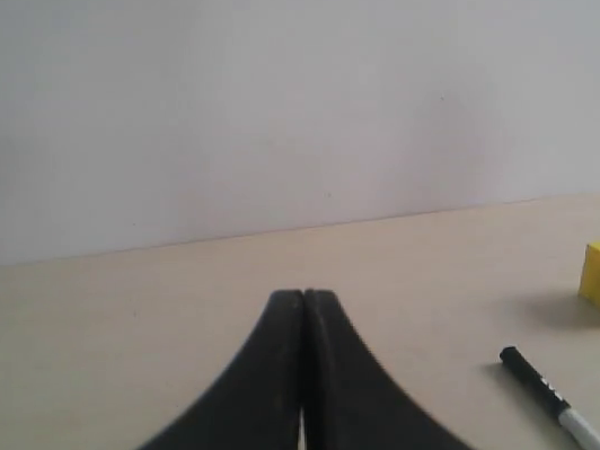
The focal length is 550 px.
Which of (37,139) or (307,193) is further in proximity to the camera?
(307,193)

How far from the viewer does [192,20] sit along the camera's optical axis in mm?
600

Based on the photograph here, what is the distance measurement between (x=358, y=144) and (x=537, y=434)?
0.404 m

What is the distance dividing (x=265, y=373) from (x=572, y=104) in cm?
80.1

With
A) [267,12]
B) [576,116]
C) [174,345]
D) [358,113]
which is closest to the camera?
[174,345]

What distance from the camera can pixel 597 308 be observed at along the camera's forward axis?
0.561 metres

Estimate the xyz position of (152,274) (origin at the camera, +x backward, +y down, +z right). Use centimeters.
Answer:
(-64.2, 5.6, -16.8)

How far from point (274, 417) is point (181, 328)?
49.0 centimetres

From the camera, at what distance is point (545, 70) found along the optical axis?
0.729 m

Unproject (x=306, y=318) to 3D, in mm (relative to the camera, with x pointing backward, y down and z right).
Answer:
(-102, 17, 1)

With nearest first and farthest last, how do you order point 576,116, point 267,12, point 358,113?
point 267,12, point 358,113, point 576,116

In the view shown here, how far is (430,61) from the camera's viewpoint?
68.5cm

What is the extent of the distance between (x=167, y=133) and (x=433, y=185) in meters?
0.366

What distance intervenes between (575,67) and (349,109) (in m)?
0.319

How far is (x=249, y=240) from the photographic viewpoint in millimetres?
716

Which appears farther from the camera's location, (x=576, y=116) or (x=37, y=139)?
(x=576, y=116)

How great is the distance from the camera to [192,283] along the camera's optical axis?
2.033 feet

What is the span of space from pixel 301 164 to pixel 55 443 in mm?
413

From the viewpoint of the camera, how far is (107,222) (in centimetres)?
68.0

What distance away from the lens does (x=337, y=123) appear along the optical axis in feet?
2.273

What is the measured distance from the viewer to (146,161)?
2.158ft

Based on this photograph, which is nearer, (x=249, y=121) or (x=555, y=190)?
(x=249, y=121)

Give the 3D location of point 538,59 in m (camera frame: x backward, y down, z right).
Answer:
(-0.719, -0.218, 0.313)
